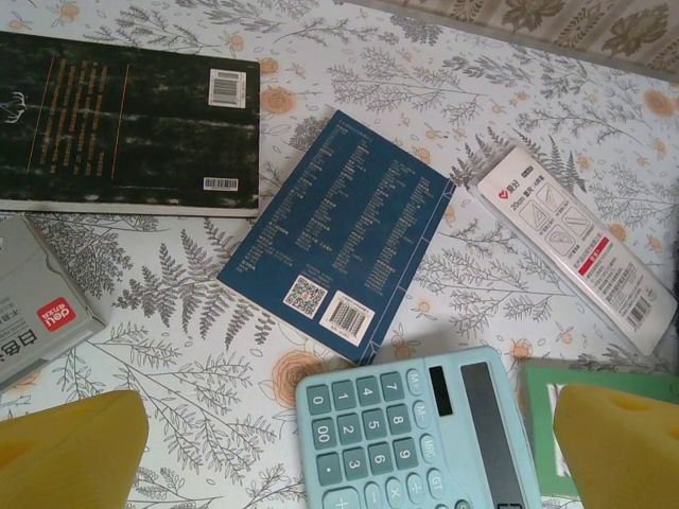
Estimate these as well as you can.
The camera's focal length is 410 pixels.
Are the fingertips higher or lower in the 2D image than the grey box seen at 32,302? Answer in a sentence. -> In the 2D image, the fingertips appear lower than the grey box seen at 32,302.
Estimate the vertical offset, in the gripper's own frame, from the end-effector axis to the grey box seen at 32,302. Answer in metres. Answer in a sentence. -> The up/down offset of the grey box seen at 32,302 from the tool axis, in the end effector's frame, is 0.058 m down.
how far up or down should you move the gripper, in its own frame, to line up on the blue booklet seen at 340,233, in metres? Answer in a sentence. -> The up/down move of the end effector in its own frame that lines it up with the blue booklet seen at 340,233 is 0.055 m down.
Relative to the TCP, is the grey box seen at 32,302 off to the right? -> no
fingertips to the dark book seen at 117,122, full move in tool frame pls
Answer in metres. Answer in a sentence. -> The fingertips will meet the dark book seen at 117,122 after a gripper-frame move of 0.174 m to the left, 0.027 m up and 0.253 m forward.
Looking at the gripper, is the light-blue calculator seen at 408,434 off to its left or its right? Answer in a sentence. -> Relative to my fingers, the light-blue calculator seen at 408,434 is on my right.
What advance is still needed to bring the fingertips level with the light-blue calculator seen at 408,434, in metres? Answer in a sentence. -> The forward distance from the fingertips along the gripper's pointing direction to the light-blue calculator seen at 408,434 is 0.124 m.
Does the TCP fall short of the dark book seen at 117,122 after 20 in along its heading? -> no
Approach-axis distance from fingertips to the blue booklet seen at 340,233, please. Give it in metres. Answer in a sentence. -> The along-axis distance from the fingertips to the blue booklet seen at 340,233 works out to 0.231 m.
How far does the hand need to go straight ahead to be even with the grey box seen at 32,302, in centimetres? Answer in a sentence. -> In the pointing direction, the distance still to close between the jaws and the grey box seen at 32,302 is 13.3 cm.
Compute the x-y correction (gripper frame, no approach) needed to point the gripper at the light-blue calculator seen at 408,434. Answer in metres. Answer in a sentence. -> The in-plane displacement from the gripper axis to the light-blue calculator seen at 408,434 amounts to 0.041 m to the right and 0.154 m down.
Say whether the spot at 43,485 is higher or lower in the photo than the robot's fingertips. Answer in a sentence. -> The spot at 43,485 is lower in the photo.
